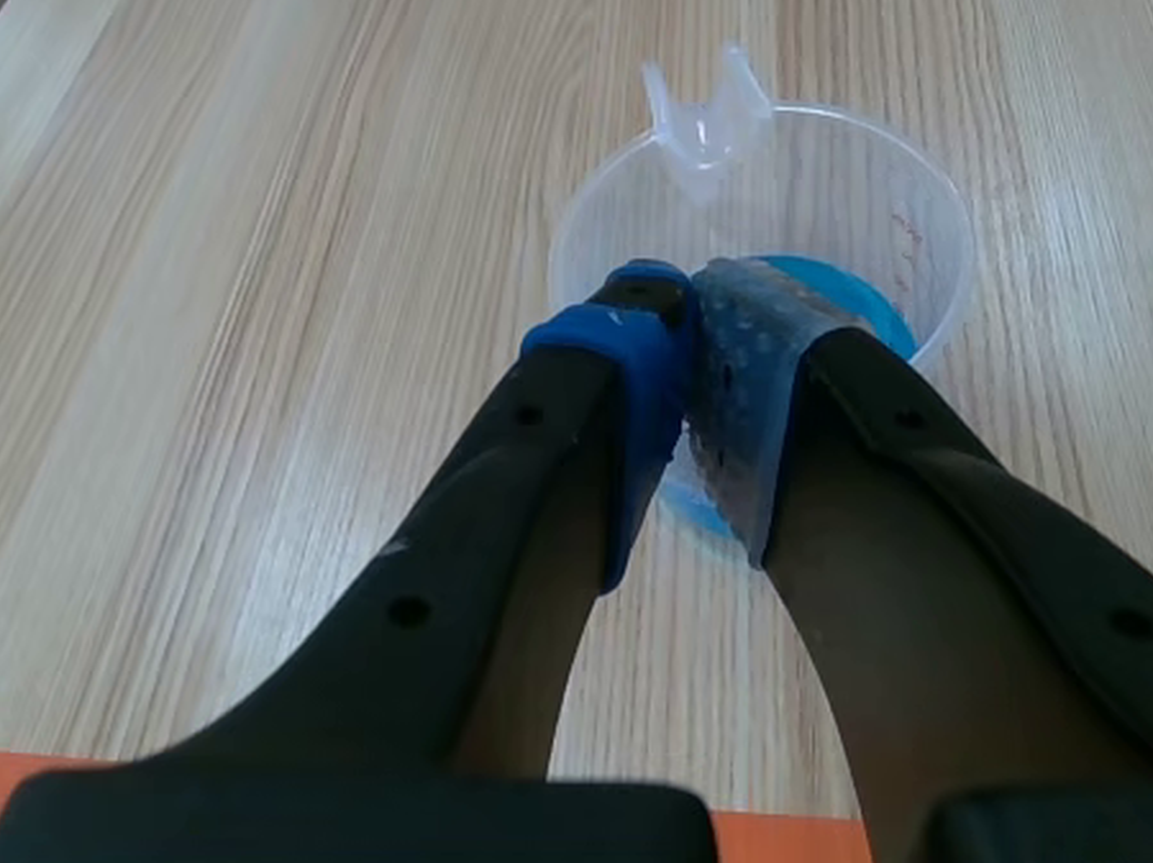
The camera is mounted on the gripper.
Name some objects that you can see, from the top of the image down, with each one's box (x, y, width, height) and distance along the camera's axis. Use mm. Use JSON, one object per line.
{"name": "clear plastic cup", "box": [548, 46, 426, 484], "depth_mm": 256}
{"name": "blue object", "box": [664, 256, 253, 279], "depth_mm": 267}
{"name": "blue object", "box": [520, 261, 179, 331], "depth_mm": 110}

